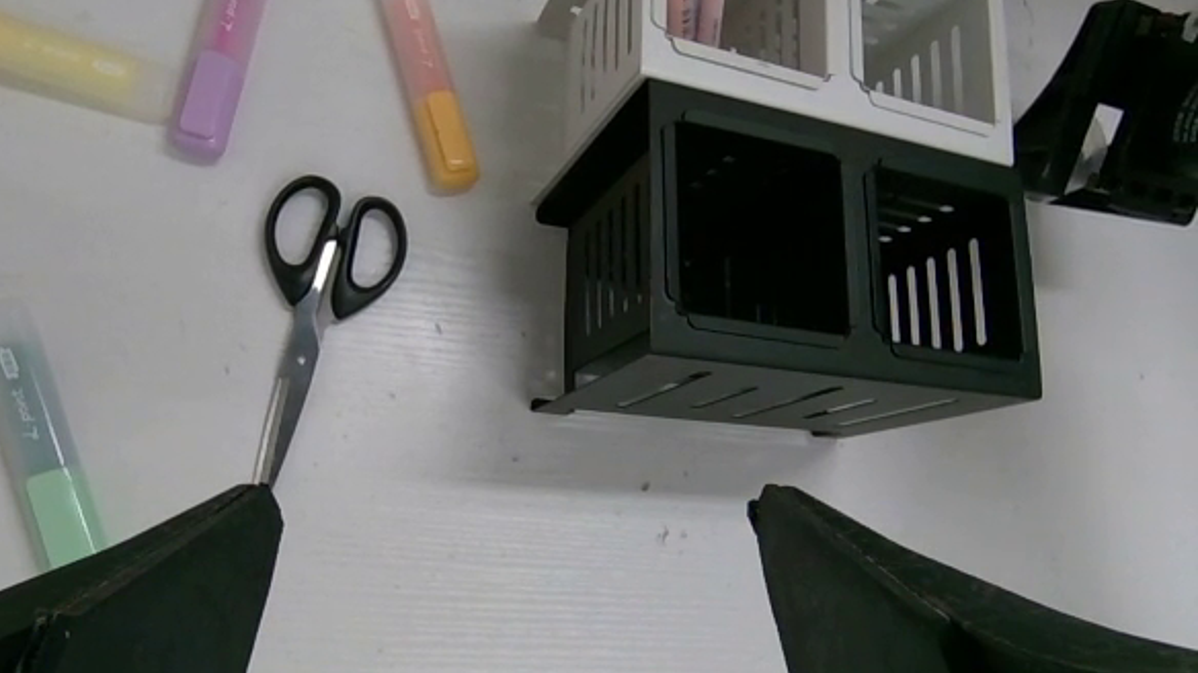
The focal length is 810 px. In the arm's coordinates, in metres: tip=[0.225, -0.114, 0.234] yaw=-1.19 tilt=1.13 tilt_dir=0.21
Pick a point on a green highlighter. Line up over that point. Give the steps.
Green highlighter: pixel (5, 345)
Spot straight below the gripper: (364, 549)
Error right in the image ≈ -0.145 m
Error up in the image ≈ 0.077 m
Image right, in the arm's axes = (cos(yaw), sin(yaw)) = (cos(-1.19), sin(-1.19)) = (0.372, -0.928)
Image up, in the arm's axes = (-sin(yaw), cos(yaw)) = (0.928, 0.372)
Move = error right * image right + error up * image up = -0.145 * (0.372, -0.928) + 0.077 * (0.928, 0.372) = (0.018, 0.163) m
Goal = tip + move = (0.225, -0.114) + (0.018, 0.163) = (0.243, 0.049) m
Length of the move = sqrt(0.018^2 + 0.163^2) = 0.164 m
Lined up before moving (within 0.02 m)? 0.164 >= 0.02, so no
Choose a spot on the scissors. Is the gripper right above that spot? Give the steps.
Scissors: pixel (321, 290)
Spot straight below the gripper: (364, 549)
Error right in the image ≈ -0.025 m
Error up in the image ≈ 0.117 m
Image right, in the arm's axes = (cos(yaw), sin(yaw)) = (cos(-1.19), sin(-1.19)) = (0.372, -0.928)
Image up, in the arm's axes = (-sin(yaw), cos(yaw)) = (0.928, 0.372)
Move = error right * image right + error up * image up = -0.025 * (0.372, -0.928) + 0.117 * (0.928, 0.372) = (0.099, 0.067) m
Goal = tip + move = (0.225, -0.114) + (0.099, 0.067) = (0.324, -0.047) m
Length of the move = sqrt(0.099^2 + 0.067^2) = 0.120 m
Lined up (within 0.02 m)? 0.120 >= 0.02, so no
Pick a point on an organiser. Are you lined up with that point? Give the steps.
Organiser: pixel (784, 269)
Spot straight below the gripper: (364, 549)
Error right in the image ≈ 0.169 m
Error up in the image ≈ 0.121 m
Image right, in the arm's axes = (cos(yaw), sin(yaw)) = (cos(-1.19), sin(-1.19)) = (0.372, -0.928)
Image up, in the arm's axes = (-sin(yaw), cos(yaw)) = (0.928, 0.372)
Move = error right * image right + error up * image up = 0.169 * (0.372, -0.928) + 0.121 * (0.928, 0.372) = (0.175, -0.112) m
Goal = tip + move = (0.225, -0.114) + (0.175, -0.112) = (0.400, -0.226) m
Length of the move = sqrt(0.175^2 + (-0.112)^2) = 0.208 m
Lined up (within 0.02 m)? 0.208 >= 0.02, so no
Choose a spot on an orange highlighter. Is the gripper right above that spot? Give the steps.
Orange highlighter: pixel (407, 11)
Spot straight below the gripper: (364, 549)
Error right in the image ≈ 0.008 m
Error up in the image ≈ 0.261 m
Image right, in the arm's axes = (cos(yaw), sin(yaw)) = (cos(-1.19), sin(-1.19)) = (0.372, -0.928)
Image up, in the arm's axes = (-sin(yaw), cos(yaw)) = (0.928, 0.372)
Move = error right * image right + error up * image up = 0.008 * (0.372, -0.928) + 0.261 * (0.928, 0.372) = (0.245, 0.090) m
Goal = tip + move = (0.225, -0.114) + (0.245, 0.090) = (0.470, -0.024) m
Length of the move = sqrt(0.245^2 + 0.090^2) = 0.261 m
Lined up (within 0.02 m)? 0.261 >= 0.02, so no
